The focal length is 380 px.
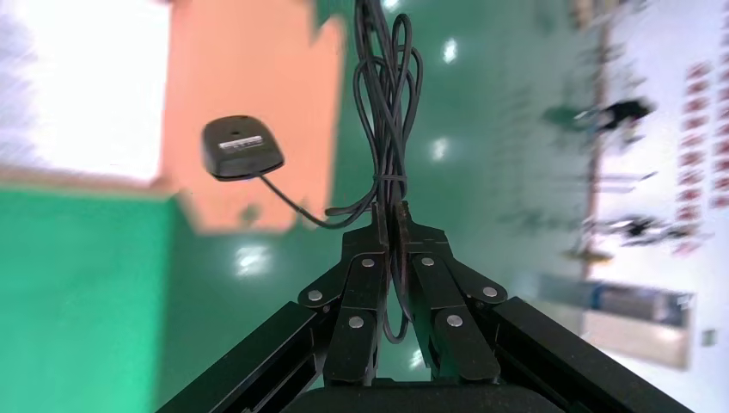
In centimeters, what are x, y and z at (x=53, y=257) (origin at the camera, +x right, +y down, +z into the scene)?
(-31.0, 4.7, 36.8)

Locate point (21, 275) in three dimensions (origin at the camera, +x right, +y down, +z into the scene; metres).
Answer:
(-0.326, 0.061, 0.350)

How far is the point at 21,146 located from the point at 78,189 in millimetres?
59

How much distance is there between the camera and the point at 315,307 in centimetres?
9.8

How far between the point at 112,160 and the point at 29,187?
76 millimetres

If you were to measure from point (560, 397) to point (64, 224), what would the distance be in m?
0.455

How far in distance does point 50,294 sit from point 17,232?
6.7 centimetres

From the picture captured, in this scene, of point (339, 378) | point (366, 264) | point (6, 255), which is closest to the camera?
point (339, 378)

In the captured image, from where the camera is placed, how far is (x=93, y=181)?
39.4 cm

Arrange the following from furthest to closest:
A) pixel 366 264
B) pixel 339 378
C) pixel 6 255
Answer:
pixel 6 255
pixel 366 264
pixel 339 378

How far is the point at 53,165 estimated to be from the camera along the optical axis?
1.216ft

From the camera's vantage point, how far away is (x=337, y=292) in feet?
0.346

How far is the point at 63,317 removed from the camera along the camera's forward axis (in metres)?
0.375

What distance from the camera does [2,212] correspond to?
339 millimetres

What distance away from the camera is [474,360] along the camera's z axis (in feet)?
0.252

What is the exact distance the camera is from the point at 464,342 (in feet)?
0.269

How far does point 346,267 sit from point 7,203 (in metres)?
0.395

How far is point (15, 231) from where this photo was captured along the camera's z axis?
345 mm

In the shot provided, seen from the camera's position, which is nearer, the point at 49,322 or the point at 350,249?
the point at 350,249

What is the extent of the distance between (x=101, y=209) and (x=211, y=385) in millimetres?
413

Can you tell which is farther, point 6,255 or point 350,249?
point 6,255

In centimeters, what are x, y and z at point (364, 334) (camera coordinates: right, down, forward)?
(-0.1, 2.9, 8.7)

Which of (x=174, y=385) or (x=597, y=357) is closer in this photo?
(x=597, y=357)
